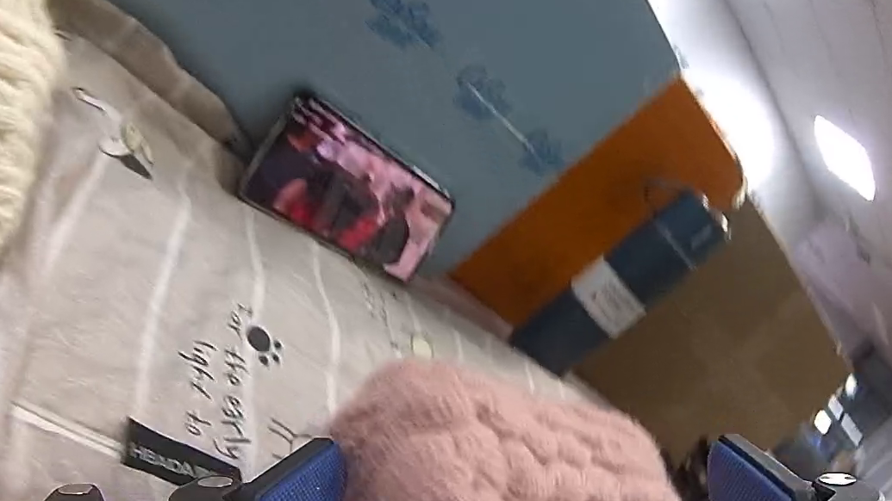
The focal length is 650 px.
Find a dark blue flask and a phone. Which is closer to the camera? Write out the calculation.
Dark blue flask: at (614, 283), depth ≈ 56.2 cm
Phone: at (347, 197), depth ≈ 38.7 cm
Comparison: 38.7 < 56.2
Closer: phone
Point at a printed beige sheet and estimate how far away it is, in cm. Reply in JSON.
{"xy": [123, 300], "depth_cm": 19.0}
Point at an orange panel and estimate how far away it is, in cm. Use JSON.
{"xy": [597, 197], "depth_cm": 57.0}
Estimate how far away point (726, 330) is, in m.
0.729
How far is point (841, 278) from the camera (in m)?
5.767
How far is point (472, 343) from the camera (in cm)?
48.7
